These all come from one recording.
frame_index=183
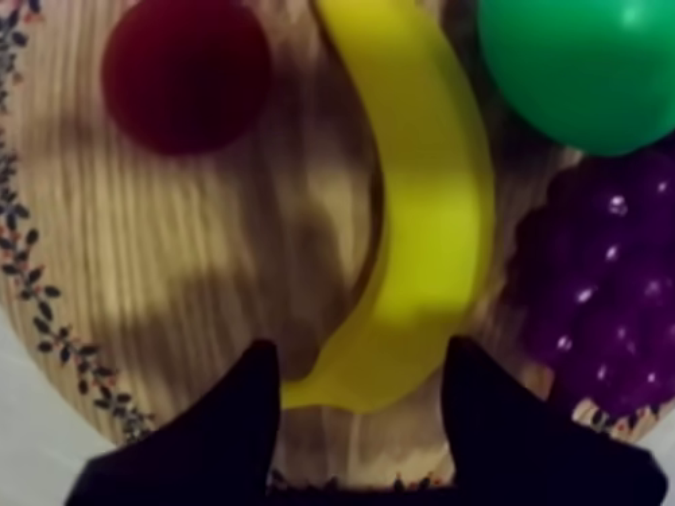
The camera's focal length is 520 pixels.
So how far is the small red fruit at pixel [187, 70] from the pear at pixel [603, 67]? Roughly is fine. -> About 10 cm.
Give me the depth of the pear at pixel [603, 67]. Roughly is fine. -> About 10 cm.
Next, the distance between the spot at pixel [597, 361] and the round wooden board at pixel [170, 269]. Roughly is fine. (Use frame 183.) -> About 15 cm.
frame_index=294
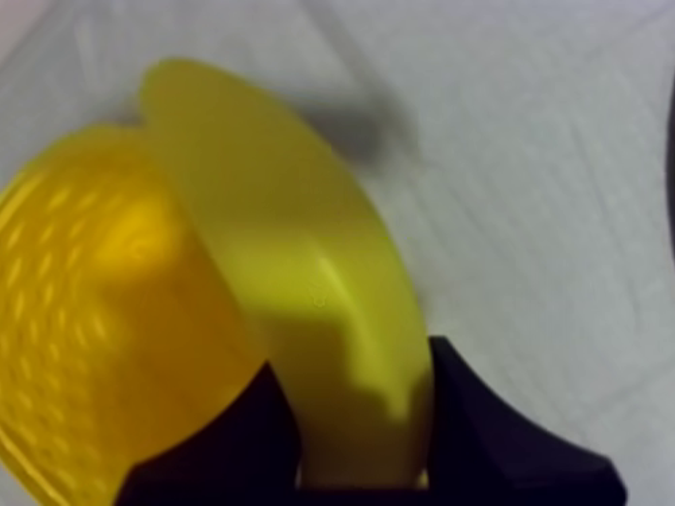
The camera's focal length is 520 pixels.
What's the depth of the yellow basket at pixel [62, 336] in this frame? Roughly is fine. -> About 28 cm.
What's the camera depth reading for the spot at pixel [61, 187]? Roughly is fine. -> About 21 cm.
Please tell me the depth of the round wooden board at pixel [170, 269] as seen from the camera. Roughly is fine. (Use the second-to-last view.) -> About 19 cm.
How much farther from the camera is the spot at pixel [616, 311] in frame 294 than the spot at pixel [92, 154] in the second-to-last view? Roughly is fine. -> 9 cm.
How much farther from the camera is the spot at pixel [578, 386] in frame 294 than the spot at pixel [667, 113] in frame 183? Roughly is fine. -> 16 cm.
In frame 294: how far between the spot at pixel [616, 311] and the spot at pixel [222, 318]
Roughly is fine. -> About 22 cm.
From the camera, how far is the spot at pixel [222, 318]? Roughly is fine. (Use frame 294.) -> About 29 cm.
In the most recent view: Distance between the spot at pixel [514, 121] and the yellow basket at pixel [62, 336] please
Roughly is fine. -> About 29 cm.
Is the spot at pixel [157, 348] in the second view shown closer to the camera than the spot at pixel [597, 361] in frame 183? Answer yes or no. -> No.
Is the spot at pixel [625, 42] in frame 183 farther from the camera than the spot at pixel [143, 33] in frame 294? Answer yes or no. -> No.
